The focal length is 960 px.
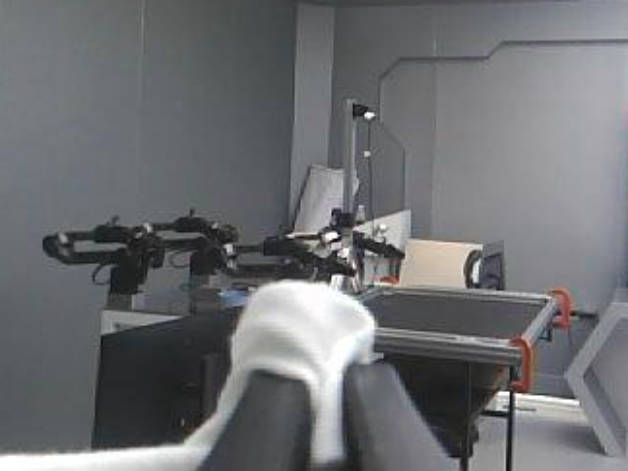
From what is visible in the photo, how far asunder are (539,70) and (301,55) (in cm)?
155.1

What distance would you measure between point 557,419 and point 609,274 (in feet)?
2.896

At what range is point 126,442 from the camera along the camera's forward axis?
240.2 cm

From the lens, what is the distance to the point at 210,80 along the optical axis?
5.085 meters

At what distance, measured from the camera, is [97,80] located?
4162 millimetres

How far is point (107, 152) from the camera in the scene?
428.7 centimetres

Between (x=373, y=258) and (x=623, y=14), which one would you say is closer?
(x=373, y=258)

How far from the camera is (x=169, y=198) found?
4815 mm

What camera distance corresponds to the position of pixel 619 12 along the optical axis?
5.584 metres

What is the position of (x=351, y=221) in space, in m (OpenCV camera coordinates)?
(0.136, -0.049, 3.439)

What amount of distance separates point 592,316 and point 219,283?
2.874m

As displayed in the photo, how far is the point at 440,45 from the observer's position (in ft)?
19.655

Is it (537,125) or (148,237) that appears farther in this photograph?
(537,125)

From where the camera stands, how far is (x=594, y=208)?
18.396 ft

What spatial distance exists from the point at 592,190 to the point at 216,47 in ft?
7.651

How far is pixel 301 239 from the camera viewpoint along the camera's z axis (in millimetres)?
3283

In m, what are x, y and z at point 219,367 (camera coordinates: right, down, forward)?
(-0.252, 0.351, 2.582)

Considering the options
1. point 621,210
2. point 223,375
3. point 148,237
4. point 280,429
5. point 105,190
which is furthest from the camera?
point 621,210

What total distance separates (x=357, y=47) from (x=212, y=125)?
1.503m

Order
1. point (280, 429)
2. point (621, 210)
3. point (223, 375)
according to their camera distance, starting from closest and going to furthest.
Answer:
1. point (280, 429)
2. point (223, 375)
3. point (621, 210)

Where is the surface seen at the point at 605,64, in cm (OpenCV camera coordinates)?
(170.9, -100.2, 559.6)

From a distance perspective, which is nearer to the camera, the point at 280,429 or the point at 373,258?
the point at 280,429

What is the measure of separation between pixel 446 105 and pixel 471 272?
4.368 feet
